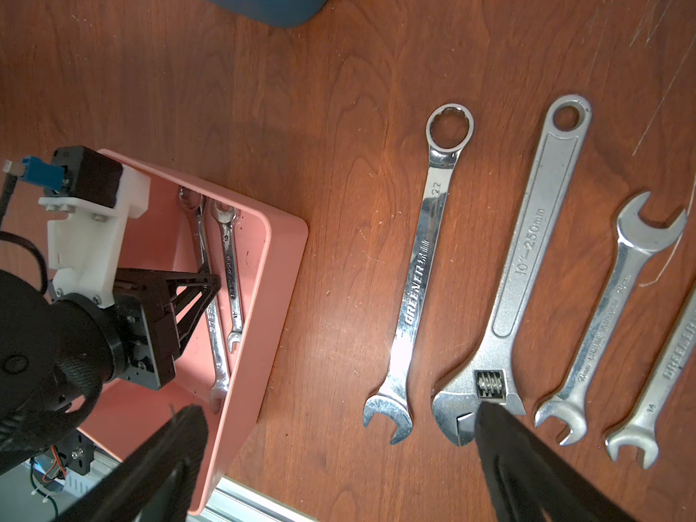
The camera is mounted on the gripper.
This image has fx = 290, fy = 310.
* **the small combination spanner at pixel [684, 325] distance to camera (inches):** 7.3
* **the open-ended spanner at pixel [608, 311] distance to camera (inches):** 7.8
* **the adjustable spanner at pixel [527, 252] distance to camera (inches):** 8.0
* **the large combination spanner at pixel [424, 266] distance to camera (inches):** 8.8
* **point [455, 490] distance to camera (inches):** 9.9
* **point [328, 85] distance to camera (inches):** 9.3
